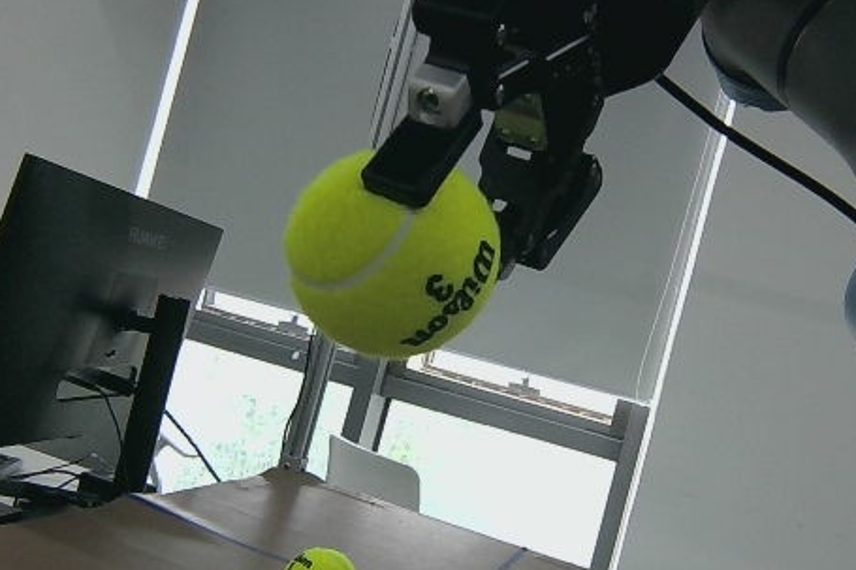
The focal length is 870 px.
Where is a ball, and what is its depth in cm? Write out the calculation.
Pixel: (394, 277)
Edge pixels: (284, 233), (495, 282)
Size in pixels = √((495 − 284)² + (282 − 233)²) = 217 px
True size ≈ 6.5 cm
Distance from the camera = focal length × true size ÷ size in pixels = 870 × 6.5 ÷ 217 = 26.1 cm
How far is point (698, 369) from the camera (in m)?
2.346
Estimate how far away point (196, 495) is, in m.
1.089
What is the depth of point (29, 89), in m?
2.283
